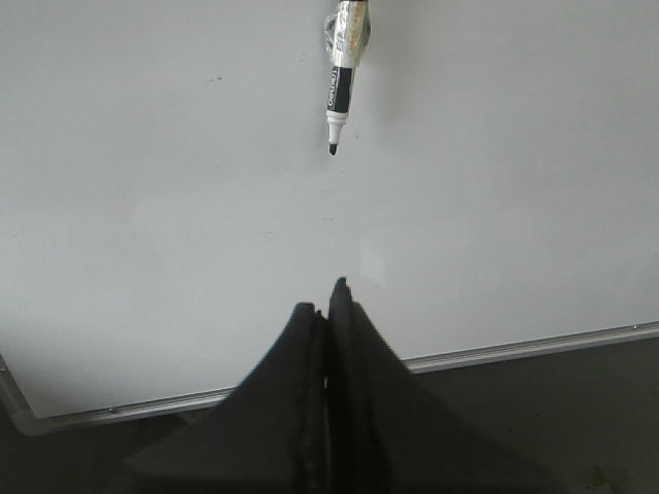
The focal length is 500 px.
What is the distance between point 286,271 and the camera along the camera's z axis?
415 mm

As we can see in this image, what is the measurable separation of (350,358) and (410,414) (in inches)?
0.85

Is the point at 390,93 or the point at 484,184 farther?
the point at 484,184

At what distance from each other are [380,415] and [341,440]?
2.5cm

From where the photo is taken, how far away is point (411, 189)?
389mm

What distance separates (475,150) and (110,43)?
26.2cm

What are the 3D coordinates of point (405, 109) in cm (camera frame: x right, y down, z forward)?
(5.3, -8.2, 36.1)

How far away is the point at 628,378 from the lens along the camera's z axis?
1.125 meters

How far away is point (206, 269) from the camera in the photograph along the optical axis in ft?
1.339

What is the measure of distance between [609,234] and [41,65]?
0.440 m

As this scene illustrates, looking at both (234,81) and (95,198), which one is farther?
(95,198)

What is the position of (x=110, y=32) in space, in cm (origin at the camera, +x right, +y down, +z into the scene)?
(-14.0, -12.2, 32.4)

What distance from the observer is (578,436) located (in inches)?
42.22

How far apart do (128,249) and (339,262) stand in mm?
166

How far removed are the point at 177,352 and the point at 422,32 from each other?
0.327m

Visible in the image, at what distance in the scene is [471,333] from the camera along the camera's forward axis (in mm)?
460

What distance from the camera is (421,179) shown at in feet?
1.266

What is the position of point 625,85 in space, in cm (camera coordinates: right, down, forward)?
(21.0, -9.8, 36.2)

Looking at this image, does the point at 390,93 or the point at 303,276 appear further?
the point at 303,276

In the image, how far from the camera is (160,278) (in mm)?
409

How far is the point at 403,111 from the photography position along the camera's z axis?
0.361 m

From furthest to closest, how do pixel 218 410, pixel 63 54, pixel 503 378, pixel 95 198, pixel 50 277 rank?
pixel 503 378
pixel 50 277
pixel 95 198
pixel 63 54
pixel 218 410

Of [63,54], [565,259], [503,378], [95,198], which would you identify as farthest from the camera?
[503,378]
